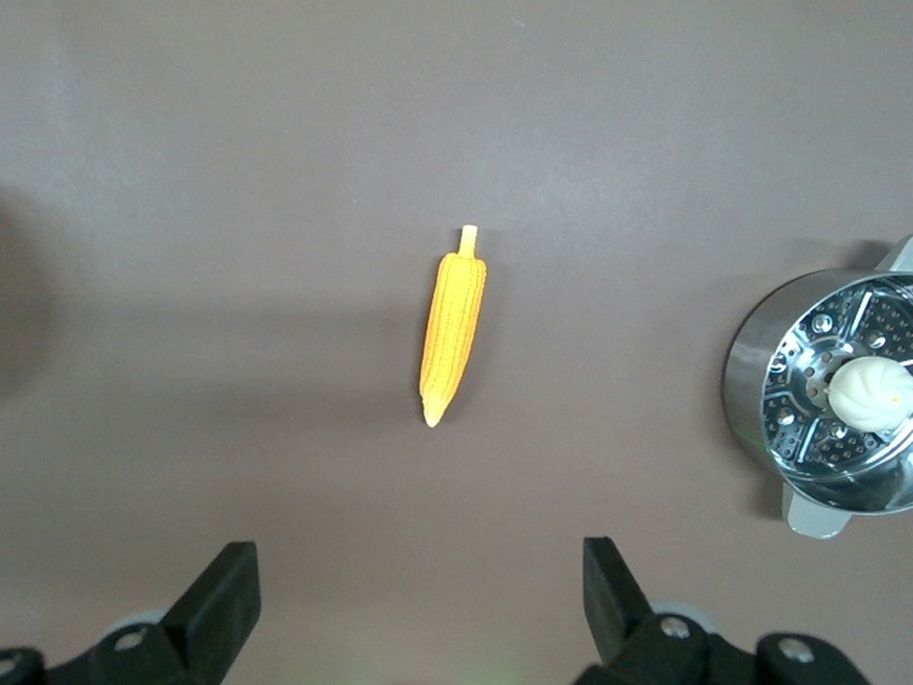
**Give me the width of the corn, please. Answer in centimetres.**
about 5.0 cm

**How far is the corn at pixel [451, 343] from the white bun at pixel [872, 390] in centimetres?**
about 43.4 cm

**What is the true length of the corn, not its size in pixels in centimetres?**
about 21.0 cm

